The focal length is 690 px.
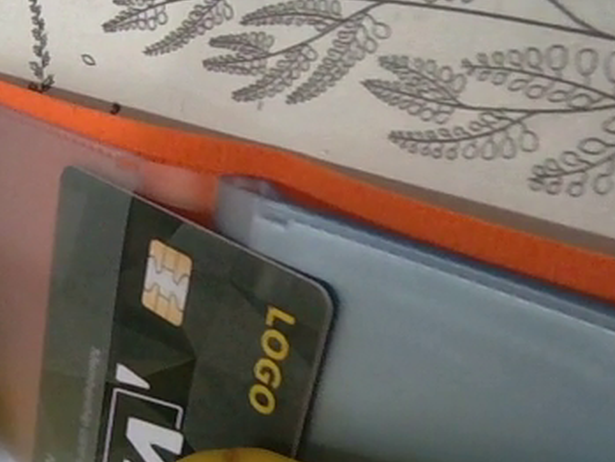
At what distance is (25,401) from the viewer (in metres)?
0.127

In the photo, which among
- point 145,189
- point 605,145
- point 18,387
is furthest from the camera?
point 18,387

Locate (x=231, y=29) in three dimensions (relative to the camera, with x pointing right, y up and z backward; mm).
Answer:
(-11, 30, -102)

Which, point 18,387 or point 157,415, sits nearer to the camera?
point 157,415

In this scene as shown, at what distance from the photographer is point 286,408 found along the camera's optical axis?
0.094 m

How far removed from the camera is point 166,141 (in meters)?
0.102

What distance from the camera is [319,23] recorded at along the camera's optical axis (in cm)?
9.5

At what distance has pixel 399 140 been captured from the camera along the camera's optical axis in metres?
0.092

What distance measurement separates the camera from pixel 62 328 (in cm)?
11.7

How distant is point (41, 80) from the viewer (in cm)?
12.3

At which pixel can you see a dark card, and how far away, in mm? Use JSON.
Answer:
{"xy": [166, 328], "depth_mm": 103}

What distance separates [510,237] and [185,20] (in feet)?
0.193

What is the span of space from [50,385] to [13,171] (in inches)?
1.56

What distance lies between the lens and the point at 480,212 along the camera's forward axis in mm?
89

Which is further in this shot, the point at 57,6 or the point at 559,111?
the point at 57,6

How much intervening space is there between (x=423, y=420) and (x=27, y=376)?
7.8 cm

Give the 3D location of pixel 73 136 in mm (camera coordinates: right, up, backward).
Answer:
(-39, 16, -111)

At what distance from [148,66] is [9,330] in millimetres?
59
